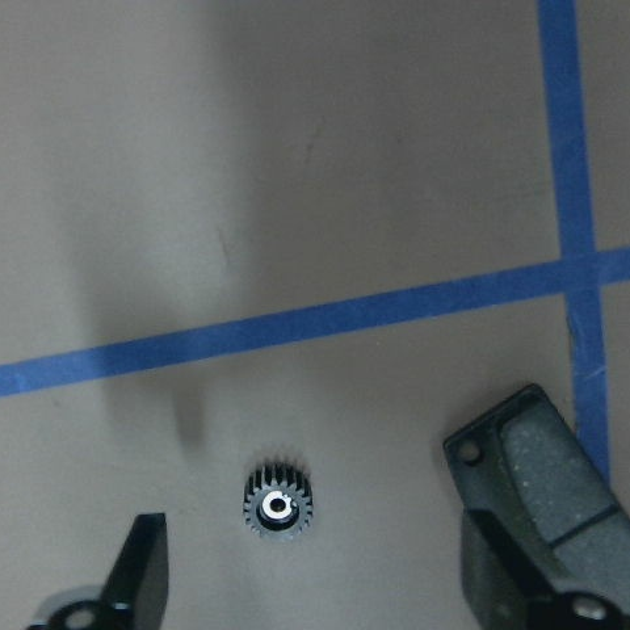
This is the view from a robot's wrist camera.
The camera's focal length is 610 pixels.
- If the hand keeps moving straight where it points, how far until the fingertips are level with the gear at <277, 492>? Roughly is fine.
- 3 cm.
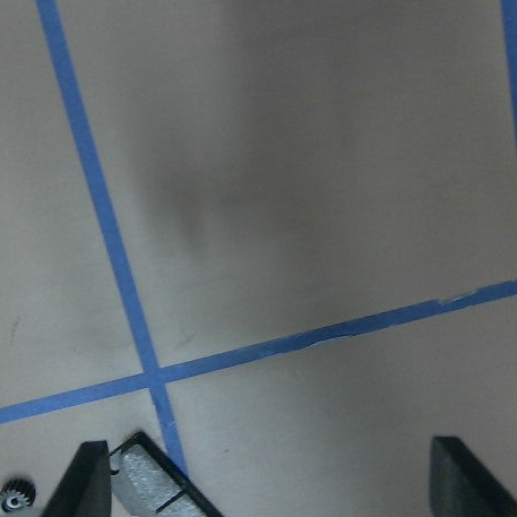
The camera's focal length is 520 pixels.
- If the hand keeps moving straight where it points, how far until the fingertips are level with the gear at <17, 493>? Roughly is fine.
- 15 cm.
